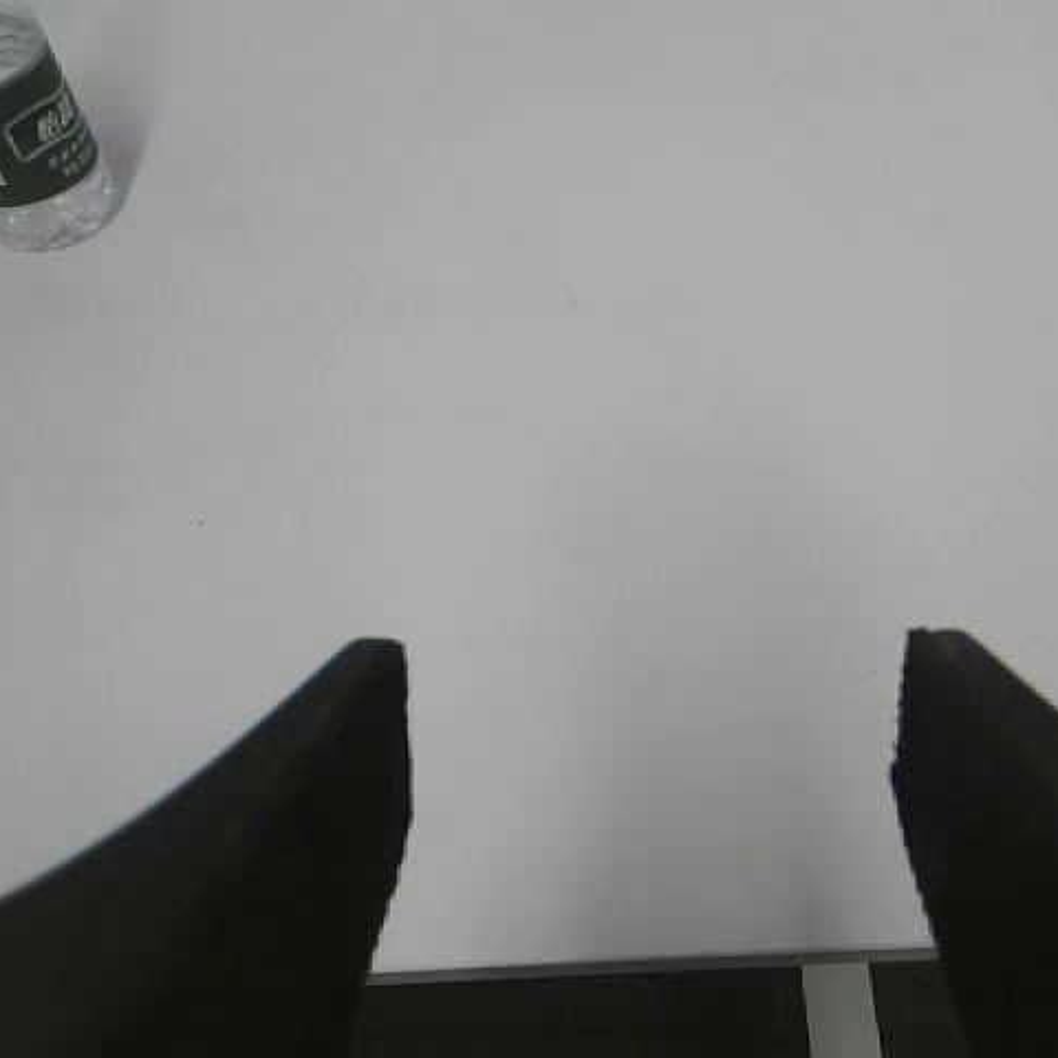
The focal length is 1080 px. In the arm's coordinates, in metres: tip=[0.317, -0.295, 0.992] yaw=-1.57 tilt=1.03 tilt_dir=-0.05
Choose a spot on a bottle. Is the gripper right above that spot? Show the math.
Bottle: pixel (29, 144)
Where the gripper would land: (585, 1036)
Gap right in the picture ≈ -0.230 m
Gap up in the picture ≈ 0.314 m
Picture right, in the arm's axes = (cos(yaw), sin(yaw)) = (cos(-1.57), sin(-1.57)) = (0.001, -1.000)
Picture up, in the arm's axes = (-sin(yaw), cos(yaw)) = (1.000, 0.001)
Move = gap right · picture right + gap up · picture up = -0.230 · (0.001, -1.000) + 0.314 · (1.000, 0.001) = (0.314, 0.230) m
Goal = tip + move = (0.317, -0.295) + (0.314, 0.230) = (0.631, -0.065) m
Length of the move = √(0.314² + 0.230²) = 0.389 m
Lined up (within 0.02 m)? 0.389 ≥ 0.02, so no
